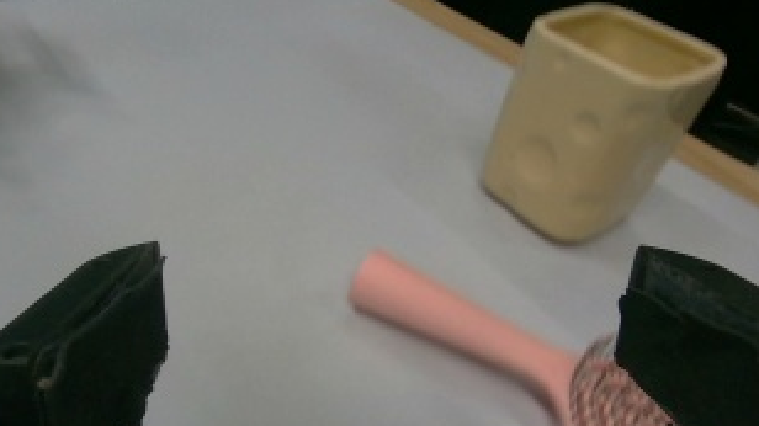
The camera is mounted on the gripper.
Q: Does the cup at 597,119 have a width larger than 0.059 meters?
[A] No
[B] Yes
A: [B] Yes
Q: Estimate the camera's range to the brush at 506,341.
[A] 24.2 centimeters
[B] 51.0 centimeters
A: [A] 24.2 centimeters
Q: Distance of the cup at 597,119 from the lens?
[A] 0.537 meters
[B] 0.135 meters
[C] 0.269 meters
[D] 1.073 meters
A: [C] 0.269 meters
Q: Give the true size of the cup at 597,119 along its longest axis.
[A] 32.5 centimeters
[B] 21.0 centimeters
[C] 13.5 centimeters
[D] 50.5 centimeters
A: [C] 13.5 centimeters
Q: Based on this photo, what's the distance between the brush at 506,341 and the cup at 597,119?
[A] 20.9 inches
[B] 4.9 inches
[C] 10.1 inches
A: [B] 4.9 inches
